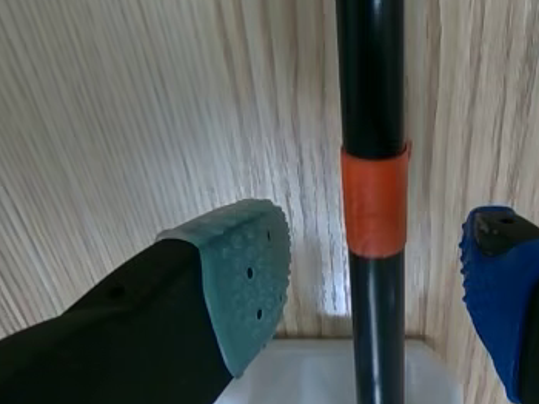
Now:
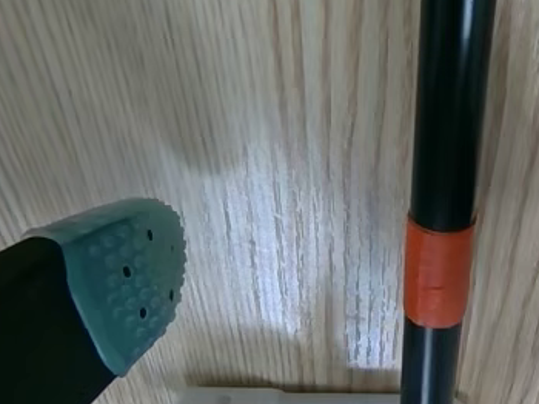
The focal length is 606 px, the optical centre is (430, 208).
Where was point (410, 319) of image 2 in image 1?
[351, 250]
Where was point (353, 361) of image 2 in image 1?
[320, 307]
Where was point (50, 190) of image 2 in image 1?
[16, 143]
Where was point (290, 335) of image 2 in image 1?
hidden
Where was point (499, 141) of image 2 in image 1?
[439, 80]
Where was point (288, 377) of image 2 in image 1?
hidden
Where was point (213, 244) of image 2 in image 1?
[175, 192]
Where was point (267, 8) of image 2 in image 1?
out of view
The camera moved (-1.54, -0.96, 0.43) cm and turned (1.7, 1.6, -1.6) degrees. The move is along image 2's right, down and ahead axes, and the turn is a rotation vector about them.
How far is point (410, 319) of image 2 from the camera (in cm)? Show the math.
In image 1: (351, 250)
Lens distortion: small
Corrected for the turn = (351, 250) rotated by (-1.7, -1.6, 1.6) degrees = (332, 266)
Parallax in x = 332 - 410 = -78 px
Pixels from centre = 332 - 430 = -98 px
Depth = (focal length × move right - pixels from centre × move ahead) / parallax = (606 × (-1.54) - (-98) × 0.43) / (-78) = (-933.24 - (-42.14)) / (-78) = -891.1 / (-78) = 11.4 cm
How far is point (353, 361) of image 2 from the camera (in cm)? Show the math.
In image 1: (320, 307)
Lens distortion: small
Corrected for the turn = (320, 307) rotated by (-1.7, -1.6, 1.6) degrees = (299, 323)
Parallax in x = 299 - 353 = -54 px
Pixels from centre = 299 - 430 = -131 px
Depth = (focal length × move right - pixels from centre × move ahead) / parallax = (606 × (-1.54) - (-131) × 0.43) / (-54) = (-933.24 - (-56.33)) / (-54) = -876.91 / (-54) = 16.2 cm
